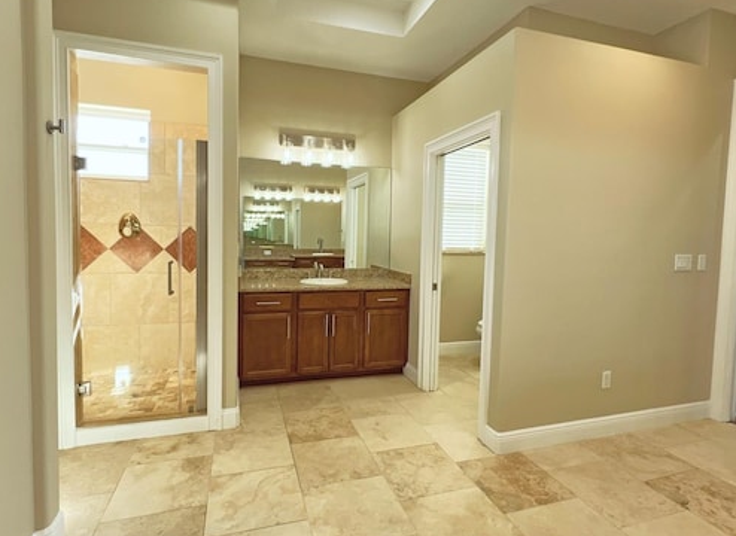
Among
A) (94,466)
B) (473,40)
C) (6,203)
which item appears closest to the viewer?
(6,203)

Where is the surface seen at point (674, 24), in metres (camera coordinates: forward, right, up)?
(2.98, 2.45, 1.95)

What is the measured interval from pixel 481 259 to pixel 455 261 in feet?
1.16

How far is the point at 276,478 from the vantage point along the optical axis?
2184mm

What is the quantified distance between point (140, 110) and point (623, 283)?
14.0 ft

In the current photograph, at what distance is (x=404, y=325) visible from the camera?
383 cm

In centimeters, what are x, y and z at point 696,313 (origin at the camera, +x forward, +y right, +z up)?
(295, 252, -34)

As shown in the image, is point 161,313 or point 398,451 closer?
point 398,451

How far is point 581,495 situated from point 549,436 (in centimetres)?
52

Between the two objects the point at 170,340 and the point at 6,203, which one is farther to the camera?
the point at 170,340

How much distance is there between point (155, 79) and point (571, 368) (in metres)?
4.24

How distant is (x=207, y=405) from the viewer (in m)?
2.70

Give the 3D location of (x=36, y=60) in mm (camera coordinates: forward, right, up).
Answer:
(1434, -1277, 803)

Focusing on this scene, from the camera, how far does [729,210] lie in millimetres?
2905

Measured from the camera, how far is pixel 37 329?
1515 mm

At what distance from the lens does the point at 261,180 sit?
381 cm

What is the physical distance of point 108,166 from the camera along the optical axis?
3284 millimetres

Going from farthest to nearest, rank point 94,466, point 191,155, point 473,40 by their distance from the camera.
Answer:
point 473,40, point 191,155, point 94,466

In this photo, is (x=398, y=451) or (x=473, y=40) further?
(x=473, y=40)

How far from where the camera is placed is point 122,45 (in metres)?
2.27

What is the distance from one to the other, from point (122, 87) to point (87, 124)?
1.53 ft

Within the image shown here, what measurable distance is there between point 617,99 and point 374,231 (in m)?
2.46

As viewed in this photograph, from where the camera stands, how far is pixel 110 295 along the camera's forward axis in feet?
11.1
